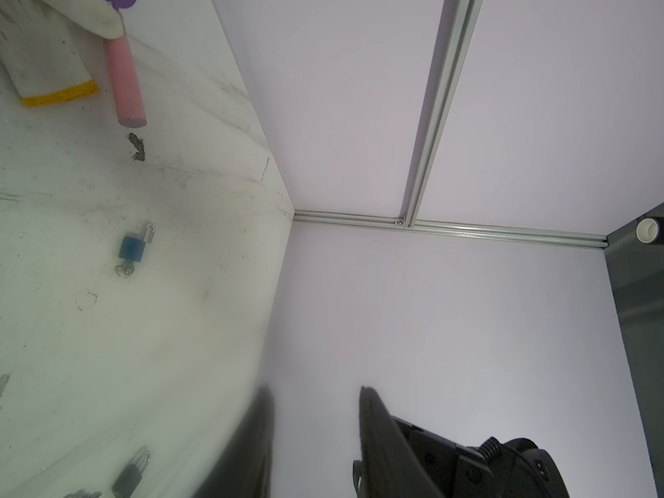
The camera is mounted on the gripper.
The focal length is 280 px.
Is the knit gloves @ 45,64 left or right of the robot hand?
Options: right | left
left
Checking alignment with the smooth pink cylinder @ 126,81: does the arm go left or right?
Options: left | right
left
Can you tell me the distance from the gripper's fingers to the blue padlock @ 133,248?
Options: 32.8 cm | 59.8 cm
32.8 cm
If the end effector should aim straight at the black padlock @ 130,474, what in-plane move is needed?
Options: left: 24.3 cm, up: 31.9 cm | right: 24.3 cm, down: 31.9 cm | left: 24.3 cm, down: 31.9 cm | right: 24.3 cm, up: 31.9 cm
left: 24.3 cm, down: 31.9 cm
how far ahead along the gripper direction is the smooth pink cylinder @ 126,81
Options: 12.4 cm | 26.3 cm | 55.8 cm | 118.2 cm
26.3 cm
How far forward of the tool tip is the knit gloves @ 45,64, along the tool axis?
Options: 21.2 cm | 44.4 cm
21.2 cm
